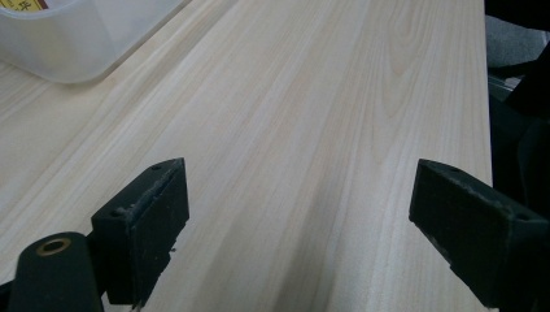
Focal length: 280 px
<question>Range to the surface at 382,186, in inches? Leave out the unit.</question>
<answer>6.1</answer>
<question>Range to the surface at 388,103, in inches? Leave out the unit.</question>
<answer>7.4</answer>
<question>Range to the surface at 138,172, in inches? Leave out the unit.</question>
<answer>5.6</answer>
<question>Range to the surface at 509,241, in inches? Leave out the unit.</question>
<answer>2.4</answer>
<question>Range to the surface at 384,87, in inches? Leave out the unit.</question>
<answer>7.7</answer>
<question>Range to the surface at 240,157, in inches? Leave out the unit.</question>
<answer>6.0</answer>
